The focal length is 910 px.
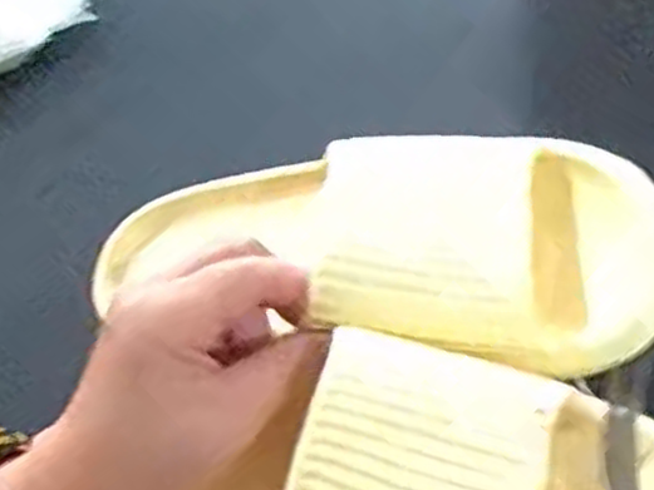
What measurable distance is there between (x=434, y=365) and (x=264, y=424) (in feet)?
0.220

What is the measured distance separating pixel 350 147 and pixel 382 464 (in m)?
0.142

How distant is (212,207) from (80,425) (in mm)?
145

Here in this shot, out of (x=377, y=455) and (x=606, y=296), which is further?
(x=606, y=296)

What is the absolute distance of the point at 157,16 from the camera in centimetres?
73.1

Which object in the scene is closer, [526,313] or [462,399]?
[462,399]

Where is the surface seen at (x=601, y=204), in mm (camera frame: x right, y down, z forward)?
(104, -15, 343)

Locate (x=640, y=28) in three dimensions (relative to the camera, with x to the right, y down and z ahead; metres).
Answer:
(0.229, -0.159, 0.657)

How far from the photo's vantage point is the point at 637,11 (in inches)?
25.98

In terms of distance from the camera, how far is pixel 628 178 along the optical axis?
342mm

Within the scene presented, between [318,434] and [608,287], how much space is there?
0.121m

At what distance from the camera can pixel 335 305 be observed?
32.8 cm

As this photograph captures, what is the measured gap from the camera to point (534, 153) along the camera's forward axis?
1.179ft

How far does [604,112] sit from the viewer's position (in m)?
0.657

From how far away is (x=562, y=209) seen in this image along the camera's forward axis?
13.67 inches

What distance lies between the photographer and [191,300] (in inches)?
12.16

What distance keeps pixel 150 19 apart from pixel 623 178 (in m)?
0.485

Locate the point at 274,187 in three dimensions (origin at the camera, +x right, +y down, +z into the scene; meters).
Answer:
(-0.024, -0.027, 0.422)

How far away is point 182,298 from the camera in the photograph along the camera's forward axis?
12.15 inches
